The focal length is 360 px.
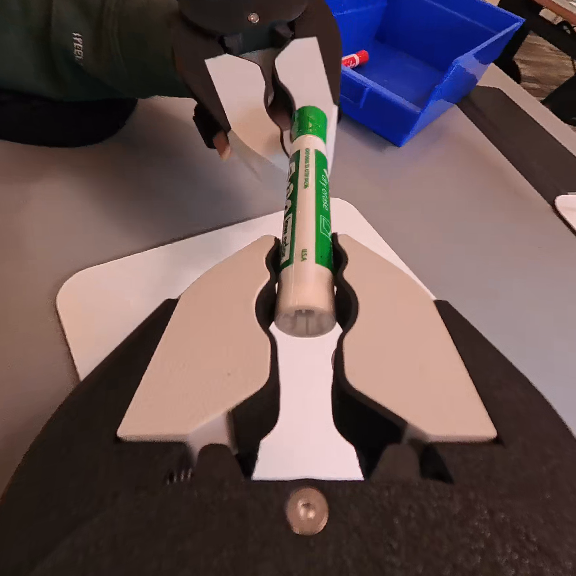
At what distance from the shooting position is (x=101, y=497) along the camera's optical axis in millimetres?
59

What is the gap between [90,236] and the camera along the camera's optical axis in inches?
9.64

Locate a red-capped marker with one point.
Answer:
(354, 60)

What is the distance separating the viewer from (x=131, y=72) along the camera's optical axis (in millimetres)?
260

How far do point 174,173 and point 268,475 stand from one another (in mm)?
234

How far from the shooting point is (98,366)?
0.262ft

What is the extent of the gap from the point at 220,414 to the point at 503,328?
26.6 cm

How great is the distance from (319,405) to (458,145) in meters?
0.376

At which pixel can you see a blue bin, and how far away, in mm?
(424, 58), 541 mm

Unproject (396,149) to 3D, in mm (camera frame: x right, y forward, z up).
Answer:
(123, 383, 158)

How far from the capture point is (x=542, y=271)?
312 mm

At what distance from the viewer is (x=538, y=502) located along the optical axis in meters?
0.055

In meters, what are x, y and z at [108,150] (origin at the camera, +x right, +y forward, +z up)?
(-0.148, 0.295, 0.115)

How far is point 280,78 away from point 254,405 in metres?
0.176

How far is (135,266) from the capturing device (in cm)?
23.6

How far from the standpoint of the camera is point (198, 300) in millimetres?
96
